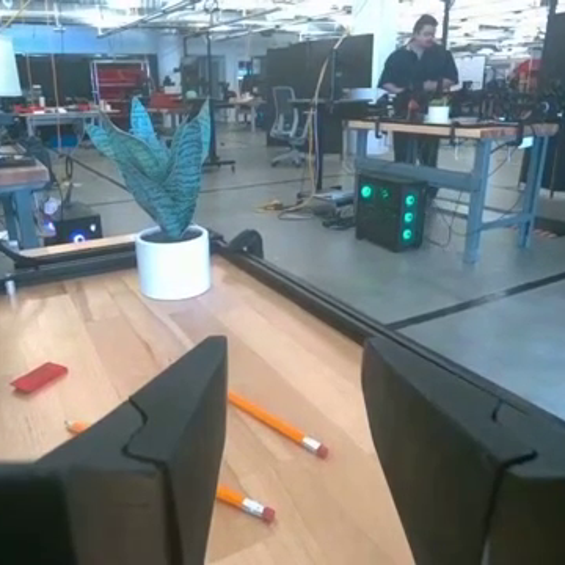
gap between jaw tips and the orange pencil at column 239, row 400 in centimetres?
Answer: 34.1 cm
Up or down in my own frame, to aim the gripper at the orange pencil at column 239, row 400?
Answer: down
